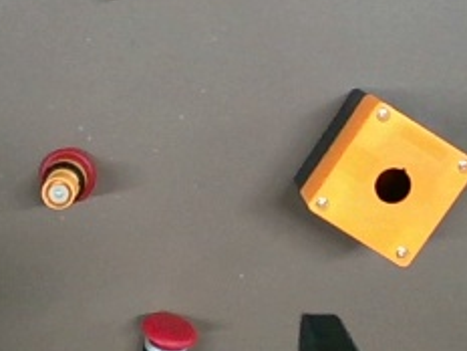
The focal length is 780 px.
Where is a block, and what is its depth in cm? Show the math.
Location: (381, 176)
Edges: (348, 233), (417, 124)
Apparent size = sqrt((417 - 348)**2 + (233 - 124)**2) = 129 px
Real size ~ 7.6 cm
Depth = focal length * real size / apparent size = 780 * 7.6 / 129 = 46.0 cm
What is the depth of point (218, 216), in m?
0.533
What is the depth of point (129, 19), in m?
0.519
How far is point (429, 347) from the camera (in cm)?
53.8
